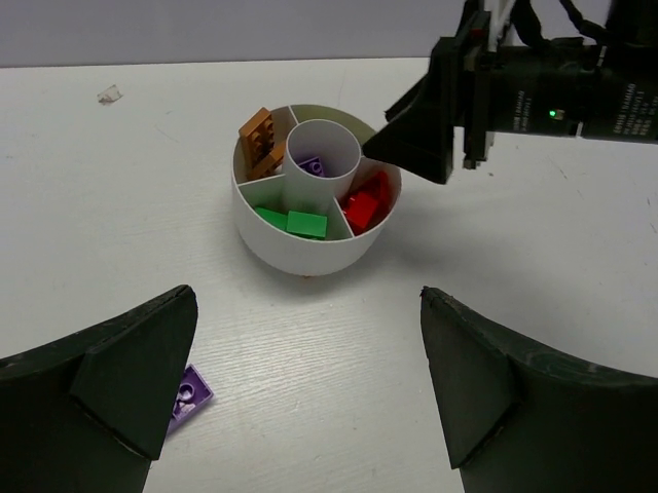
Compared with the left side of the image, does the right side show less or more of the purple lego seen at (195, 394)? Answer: less
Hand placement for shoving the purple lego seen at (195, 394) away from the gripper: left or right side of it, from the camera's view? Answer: right
